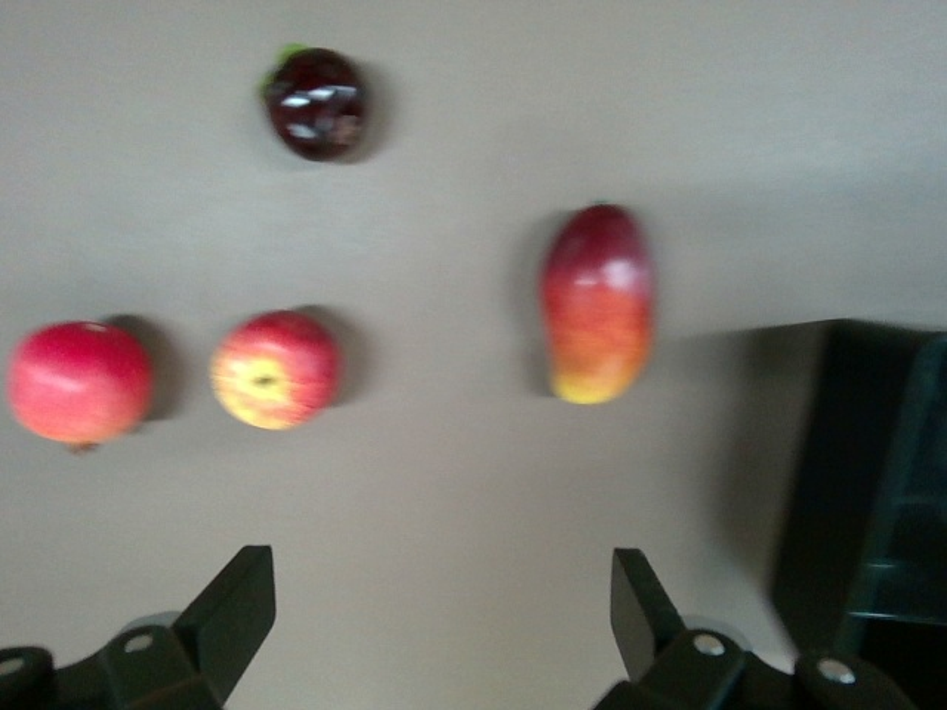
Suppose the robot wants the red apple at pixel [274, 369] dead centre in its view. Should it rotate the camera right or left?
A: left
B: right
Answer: A
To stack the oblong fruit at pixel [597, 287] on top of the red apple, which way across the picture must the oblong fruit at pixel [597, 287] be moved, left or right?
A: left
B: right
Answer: A
